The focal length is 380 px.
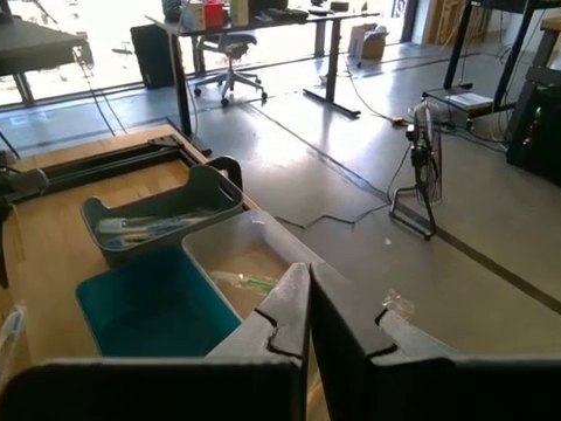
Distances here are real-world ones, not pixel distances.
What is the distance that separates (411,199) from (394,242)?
44.1cm

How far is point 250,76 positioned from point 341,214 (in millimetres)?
2186

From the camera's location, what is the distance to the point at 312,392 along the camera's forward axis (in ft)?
1.090

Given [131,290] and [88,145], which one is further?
[88,145]

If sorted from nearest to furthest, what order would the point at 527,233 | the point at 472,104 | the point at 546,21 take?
the point at 527,233
the point at 546,21
the point at 472,104

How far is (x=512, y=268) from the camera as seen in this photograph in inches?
69.32

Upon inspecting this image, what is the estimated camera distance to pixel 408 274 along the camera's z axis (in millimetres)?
1725

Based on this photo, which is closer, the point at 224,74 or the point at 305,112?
the point at 305,112

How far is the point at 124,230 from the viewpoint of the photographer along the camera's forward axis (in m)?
0.532

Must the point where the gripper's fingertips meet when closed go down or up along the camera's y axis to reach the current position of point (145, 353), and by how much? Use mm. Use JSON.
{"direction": "down", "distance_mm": 141}

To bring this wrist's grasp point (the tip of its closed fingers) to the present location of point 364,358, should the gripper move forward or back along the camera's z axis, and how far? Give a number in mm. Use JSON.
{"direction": "back", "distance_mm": 49}

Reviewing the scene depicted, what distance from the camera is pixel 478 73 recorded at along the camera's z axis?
3.813 m

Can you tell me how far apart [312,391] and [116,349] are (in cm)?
23.2

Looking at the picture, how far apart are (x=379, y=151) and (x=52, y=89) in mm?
2982

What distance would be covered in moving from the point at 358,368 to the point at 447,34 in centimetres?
597.8

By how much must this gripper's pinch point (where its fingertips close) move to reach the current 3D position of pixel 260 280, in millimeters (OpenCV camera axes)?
(-36, 70, 373)

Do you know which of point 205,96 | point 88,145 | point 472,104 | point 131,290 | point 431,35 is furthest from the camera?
point 431,35

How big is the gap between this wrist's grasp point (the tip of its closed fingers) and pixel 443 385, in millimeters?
71

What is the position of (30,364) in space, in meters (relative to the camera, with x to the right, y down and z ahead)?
(-0.272, 0.168, 0.405)

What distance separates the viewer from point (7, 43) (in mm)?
1001

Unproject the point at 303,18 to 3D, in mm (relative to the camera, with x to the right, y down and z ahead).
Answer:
(151, -1283, 2511)

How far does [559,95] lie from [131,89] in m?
3.454

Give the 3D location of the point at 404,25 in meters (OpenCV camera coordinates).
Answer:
(1.677, -2.498, 5.073)

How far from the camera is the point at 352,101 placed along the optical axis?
352.4 centimetres

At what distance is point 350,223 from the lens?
202.3 centimetres

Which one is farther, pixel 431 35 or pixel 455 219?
pixel 431 35

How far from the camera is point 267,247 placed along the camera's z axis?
544 mm
